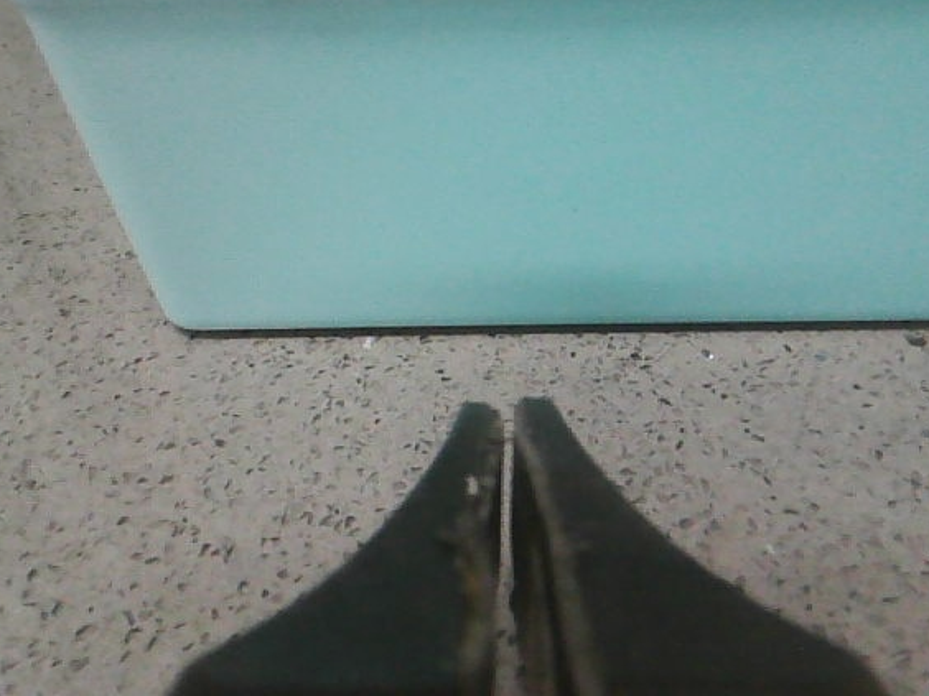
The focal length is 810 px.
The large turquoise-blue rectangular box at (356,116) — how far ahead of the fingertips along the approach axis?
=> The fingertips would come level with the large turquoise-blue rectangular box at (356,116) after a forward move of 7.9cm.
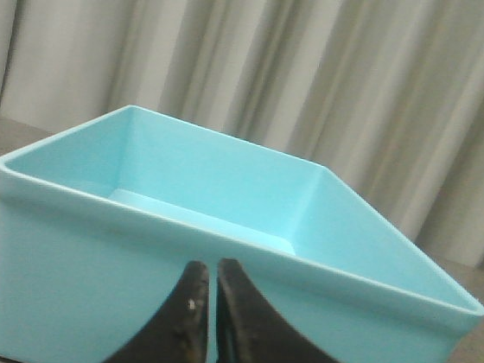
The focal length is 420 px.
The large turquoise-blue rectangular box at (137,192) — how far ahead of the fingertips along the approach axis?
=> The fingertips would come level with the large turquoise-blue rectangular box at (137,192) after a forward move of 37.5cm.
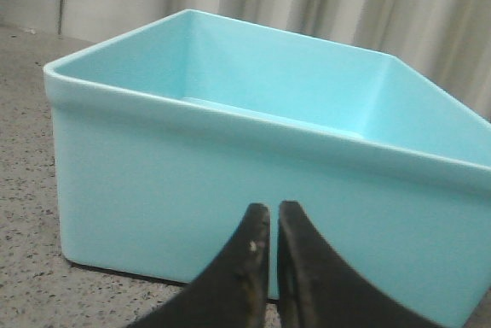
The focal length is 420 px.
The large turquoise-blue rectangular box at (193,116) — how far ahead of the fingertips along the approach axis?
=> The fingertips would come level with the large turquoise-blue rectangular box at (193,116) after a forward move of 7.7cm.
